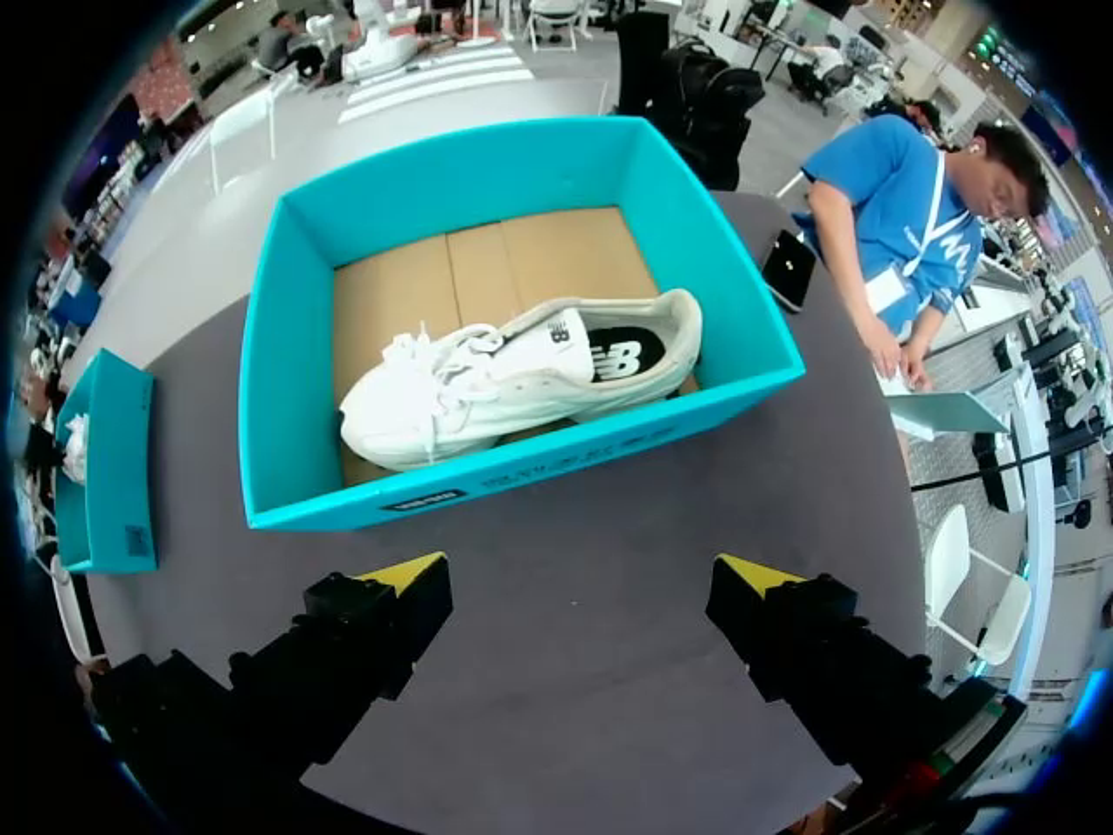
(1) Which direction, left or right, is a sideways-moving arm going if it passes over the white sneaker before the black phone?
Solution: Right
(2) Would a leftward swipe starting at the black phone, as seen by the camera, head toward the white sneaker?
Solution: Yes
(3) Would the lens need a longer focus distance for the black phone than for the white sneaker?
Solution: Yes
